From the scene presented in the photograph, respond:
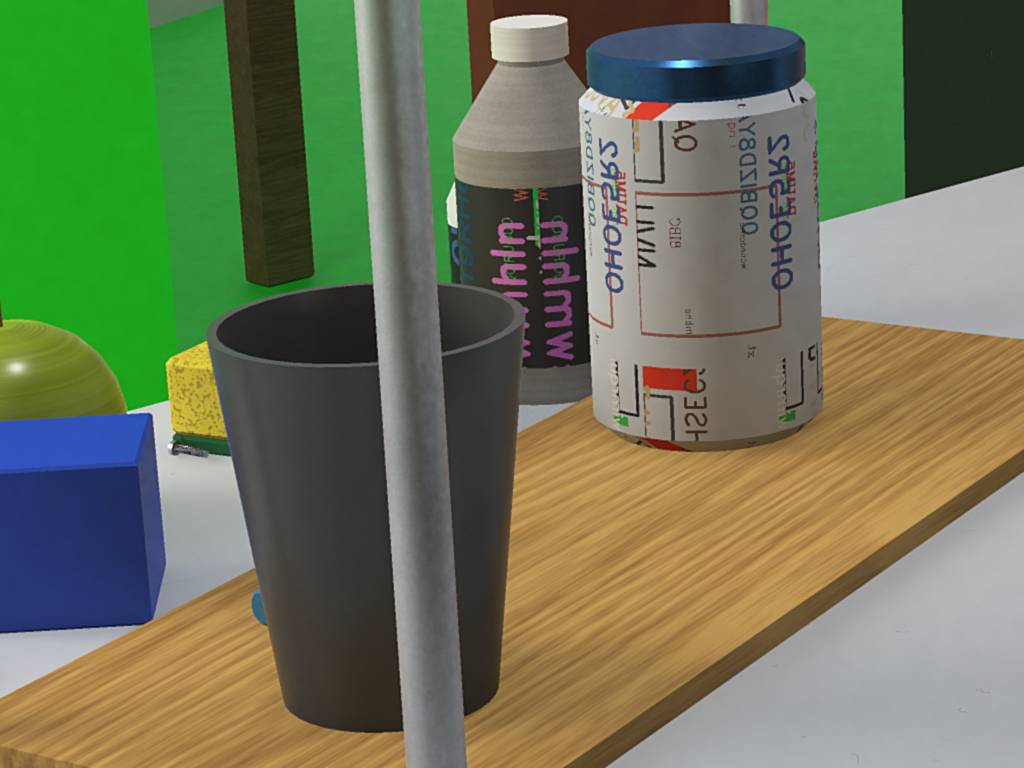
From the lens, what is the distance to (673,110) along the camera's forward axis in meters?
1.039

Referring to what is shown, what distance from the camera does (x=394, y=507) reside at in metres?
0.738

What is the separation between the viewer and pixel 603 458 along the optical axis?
42.34 inches

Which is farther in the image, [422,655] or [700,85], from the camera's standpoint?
[700,85]

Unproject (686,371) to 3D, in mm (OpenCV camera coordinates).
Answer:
(62, -4, 1062)

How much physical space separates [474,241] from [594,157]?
0.114 meters

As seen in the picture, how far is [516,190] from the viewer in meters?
1.148

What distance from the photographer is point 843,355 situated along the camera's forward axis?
1186mm

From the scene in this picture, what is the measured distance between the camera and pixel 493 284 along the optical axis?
1164 millimetres

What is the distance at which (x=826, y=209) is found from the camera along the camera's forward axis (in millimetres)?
4142

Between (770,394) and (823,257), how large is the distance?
31.2 cm

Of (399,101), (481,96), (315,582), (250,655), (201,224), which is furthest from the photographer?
(201,224)

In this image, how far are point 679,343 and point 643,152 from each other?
0.070 meters

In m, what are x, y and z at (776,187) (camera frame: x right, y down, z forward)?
(0.093, -0.069, 1.051)

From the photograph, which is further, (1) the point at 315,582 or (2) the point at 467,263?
(2) the point at 467,263

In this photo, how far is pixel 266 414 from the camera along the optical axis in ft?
2.679

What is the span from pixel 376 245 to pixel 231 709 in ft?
0.664
